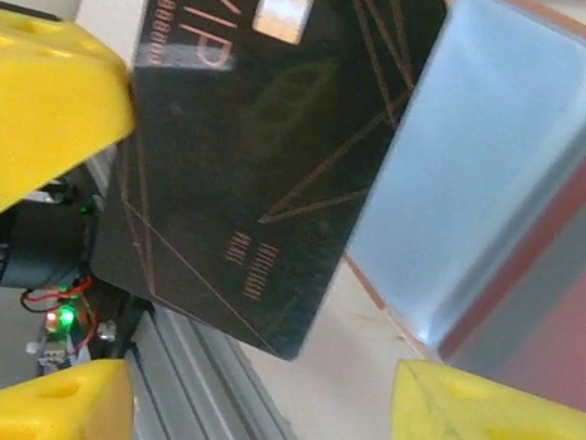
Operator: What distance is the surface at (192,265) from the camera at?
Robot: Close to 13.1 centimeters.
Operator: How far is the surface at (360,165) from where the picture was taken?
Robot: It's roughly 11.3 centimeters from the lens.
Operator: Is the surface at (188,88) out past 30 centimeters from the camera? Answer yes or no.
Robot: no
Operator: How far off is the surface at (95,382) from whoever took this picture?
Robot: Looks like 8.1 centimeters.
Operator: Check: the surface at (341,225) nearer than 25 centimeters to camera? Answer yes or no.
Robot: yes
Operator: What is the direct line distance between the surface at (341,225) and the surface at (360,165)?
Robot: About 1.4 centimeters apart.
